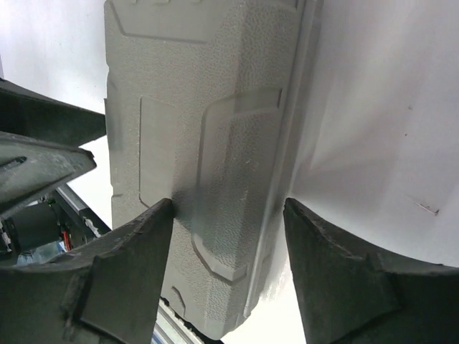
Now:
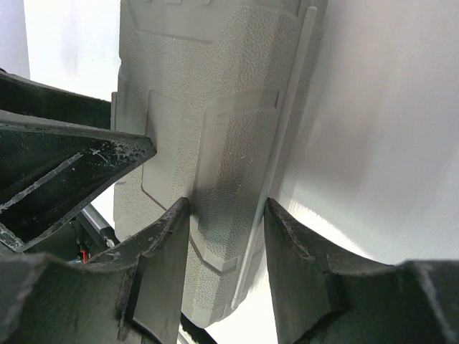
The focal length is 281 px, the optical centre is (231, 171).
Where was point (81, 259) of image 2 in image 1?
[62, 241]
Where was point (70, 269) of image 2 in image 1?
on the gripper
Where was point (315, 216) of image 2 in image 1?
hidden
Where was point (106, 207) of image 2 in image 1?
[84, 189]
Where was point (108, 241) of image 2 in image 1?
[87, 220]
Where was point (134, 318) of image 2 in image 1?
on the gripper
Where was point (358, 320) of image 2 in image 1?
on the gripper
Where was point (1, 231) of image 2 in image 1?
out of view
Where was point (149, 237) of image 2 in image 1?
on the gripper
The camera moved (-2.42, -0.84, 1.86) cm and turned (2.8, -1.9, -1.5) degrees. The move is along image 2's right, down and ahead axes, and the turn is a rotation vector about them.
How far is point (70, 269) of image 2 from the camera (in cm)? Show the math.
Match in image 1: it moves with the camera, so can't triangulate
Depth ≈ 3.8 cm
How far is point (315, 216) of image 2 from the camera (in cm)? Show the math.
Match in image 1: hidden, so can't triangulate
Depth ≈ 15.2 cm
